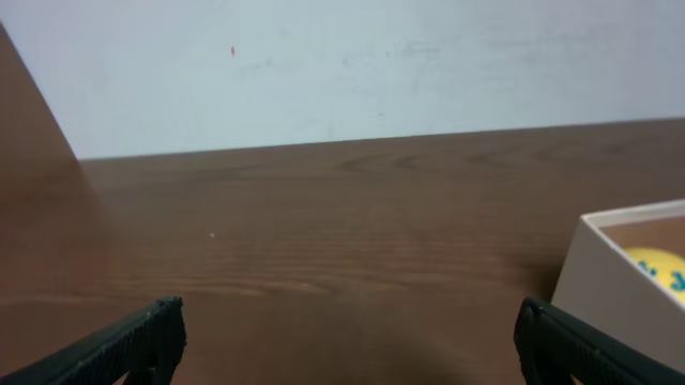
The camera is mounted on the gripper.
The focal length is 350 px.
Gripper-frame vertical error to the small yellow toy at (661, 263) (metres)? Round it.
down by 0.05 m
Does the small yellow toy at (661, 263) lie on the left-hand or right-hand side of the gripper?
right
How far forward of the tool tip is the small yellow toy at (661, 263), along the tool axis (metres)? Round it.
approximately 0.09 m
